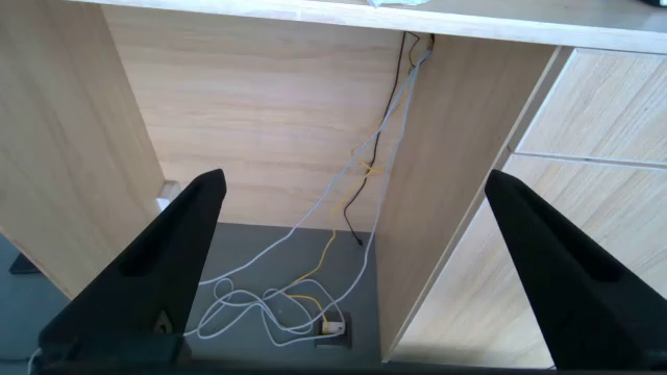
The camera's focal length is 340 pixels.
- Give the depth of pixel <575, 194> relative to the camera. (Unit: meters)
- around 0.443 m
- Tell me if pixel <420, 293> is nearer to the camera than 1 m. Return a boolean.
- true
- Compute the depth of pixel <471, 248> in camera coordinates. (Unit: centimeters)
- around 54.2 cm
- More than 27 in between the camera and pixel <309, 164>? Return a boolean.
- true
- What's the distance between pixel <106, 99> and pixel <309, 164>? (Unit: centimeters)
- around 53.2 cm
